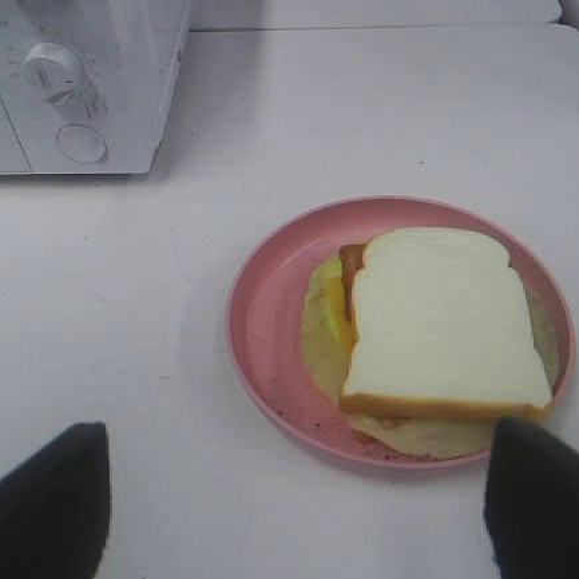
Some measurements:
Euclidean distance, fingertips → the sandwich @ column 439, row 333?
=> The sandwich @ column 439, row 333 is 27 cm away.
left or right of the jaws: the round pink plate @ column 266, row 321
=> The round pink plate @ column 266, row 321? left.
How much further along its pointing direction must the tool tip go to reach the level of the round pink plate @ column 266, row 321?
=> 31 cm from the fingertips.
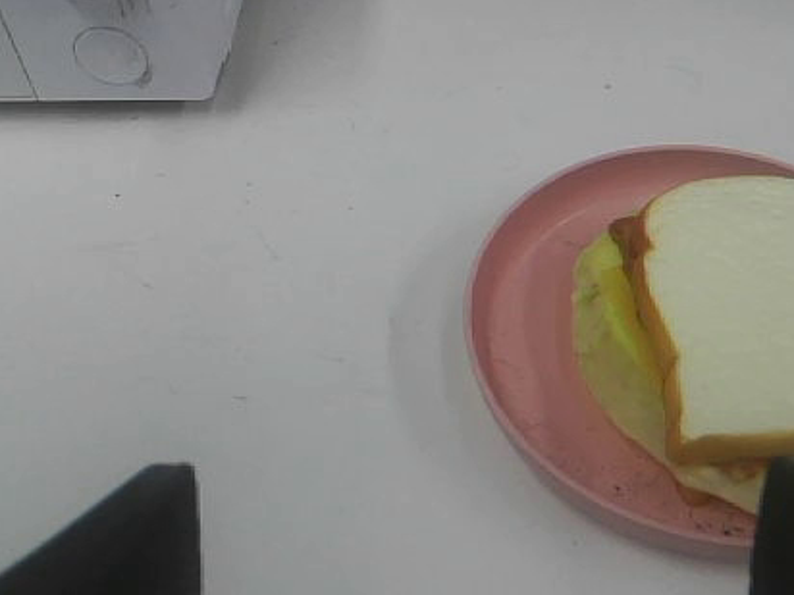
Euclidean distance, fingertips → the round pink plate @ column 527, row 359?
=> The round pink plate @ column 527, row 359 is 31 cm away.
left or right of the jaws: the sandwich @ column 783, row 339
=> The sandwich @ column 783, row 339? right.
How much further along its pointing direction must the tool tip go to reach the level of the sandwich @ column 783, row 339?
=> 24 cm from the fingertips.
